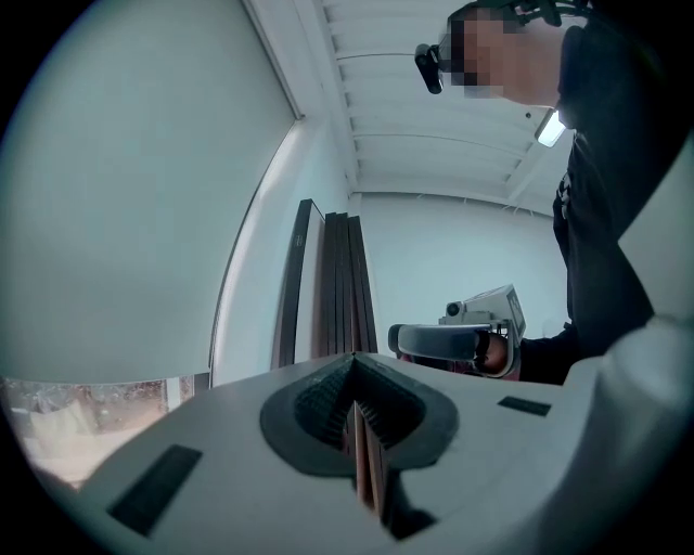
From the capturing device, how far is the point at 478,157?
1177mm

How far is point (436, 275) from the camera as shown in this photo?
1477mm

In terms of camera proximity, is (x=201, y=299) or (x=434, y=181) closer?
(x=201, y=299)

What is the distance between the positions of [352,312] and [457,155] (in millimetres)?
1828

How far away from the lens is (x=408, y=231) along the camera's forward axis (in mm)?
1658

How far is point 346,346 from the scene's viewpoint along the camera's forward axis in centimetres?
63.6

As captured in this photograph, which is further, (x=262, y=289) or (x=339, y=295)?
(x=339, y=295)

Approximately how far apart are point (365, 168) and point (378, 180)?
0.689 feet

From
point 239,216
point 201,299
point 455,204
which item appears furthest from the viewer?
point 455,204

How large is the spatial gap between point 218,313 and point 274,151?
989mm

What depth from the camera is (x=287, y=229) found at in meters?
0.689

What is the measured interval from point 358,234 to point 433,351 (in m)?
0.713

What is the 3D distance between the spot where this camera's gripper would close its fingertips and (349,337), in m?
0.570

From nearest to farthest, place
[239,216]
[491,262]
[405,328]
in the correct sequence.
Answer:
[405,328] < [239,216] < [491,262]

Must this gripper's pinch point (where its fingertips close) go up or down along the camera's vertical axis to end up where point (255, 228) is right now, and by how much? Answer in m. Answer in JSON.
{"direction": "up", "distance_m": 0.280}

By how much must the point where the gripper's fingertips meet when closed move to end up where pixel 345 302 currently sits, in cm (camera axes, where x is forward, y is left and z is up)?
(58.1, 2.3, -6.1)

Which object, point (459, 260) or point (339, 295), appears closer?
point (339, 295)

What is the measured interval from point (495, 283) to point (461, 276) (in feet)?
1.334

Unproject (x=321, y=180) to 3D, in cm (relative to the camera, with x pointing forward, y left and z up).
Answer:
(102.0, 18.8, 66.0)

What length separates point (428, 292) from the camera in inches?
56.85

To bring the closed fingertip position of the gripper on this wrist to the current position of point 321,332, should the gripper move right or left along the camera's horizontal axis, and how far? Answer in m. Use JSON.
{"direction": "left", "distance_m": 0.125}

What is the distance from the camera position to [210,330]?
22.00 inches

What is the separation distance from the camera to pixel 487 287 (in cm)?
136.0

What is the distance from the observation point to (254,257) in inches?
25.23

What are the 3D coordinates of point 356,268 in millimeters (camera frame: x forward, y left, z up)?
(727, -32, 36)

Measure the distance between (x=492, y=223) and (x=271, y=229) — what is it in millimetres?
2266

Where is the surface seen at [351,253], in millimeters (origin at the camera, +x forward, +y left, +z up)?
(751, -13, 108)
